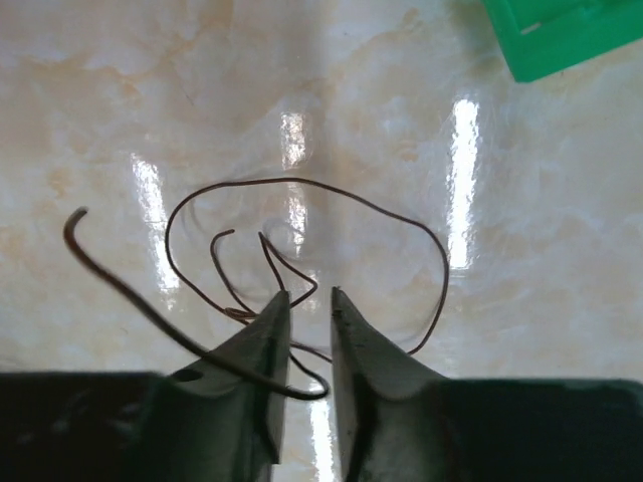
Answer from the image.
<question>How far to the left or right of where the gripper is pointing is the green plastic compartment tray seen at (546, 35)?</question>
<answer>Right by 7.2 centimeters</answer>
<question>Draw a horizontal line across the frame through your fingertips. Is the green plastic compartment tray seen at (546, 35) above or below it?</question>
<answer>Above</answer>
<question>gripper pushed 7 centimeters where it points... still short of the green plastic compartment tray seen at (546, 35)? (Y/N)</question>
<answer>N</answer>
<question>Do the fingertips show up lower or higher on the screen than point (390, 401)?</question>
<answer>Higher</answer>
